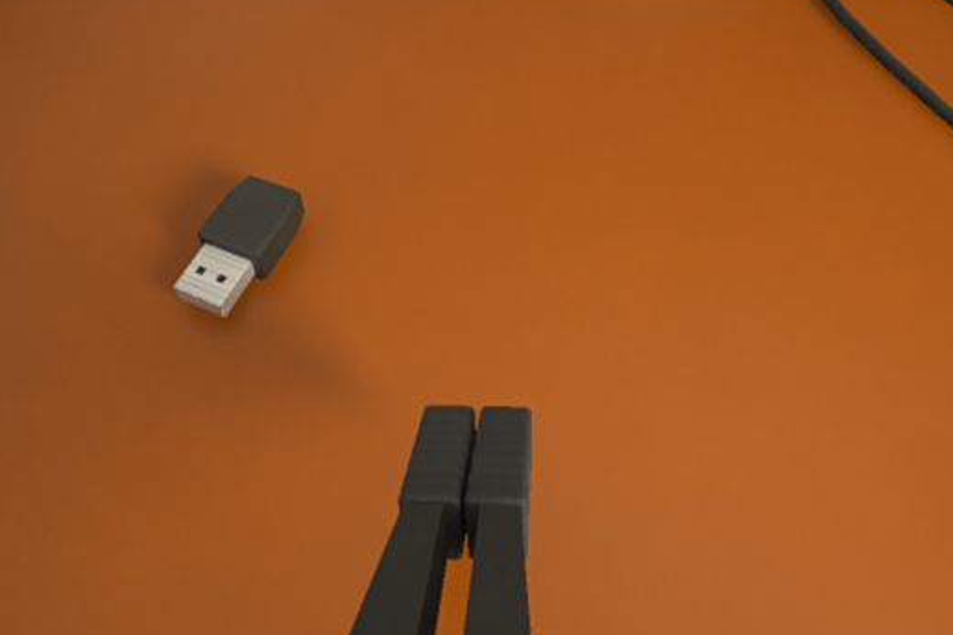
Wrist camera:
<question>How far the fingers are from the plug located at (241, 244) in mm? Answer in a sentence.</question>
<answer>It measures 65 millimeters.</answer>
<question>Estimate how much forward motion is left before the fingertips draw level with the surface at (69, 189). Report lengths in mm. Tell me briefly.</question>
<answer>About 56 millimeters, forward only.</answer>
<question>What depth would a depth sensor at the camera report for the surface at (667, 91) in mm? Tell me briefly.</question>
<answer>Looks like 185 millimeters.</answer>
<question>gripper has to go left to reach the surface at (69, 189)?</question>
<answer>Yes</answer>
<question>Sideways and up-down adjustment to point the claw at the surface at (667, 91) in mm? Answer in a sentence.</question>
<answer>Go 42 millimeters to the right and 41 millimeters up.</answer>
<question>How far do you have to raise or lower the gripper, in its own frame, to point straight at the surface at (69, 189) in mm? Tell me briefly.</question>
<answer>31 millimeters up in the wrist view.</answer>
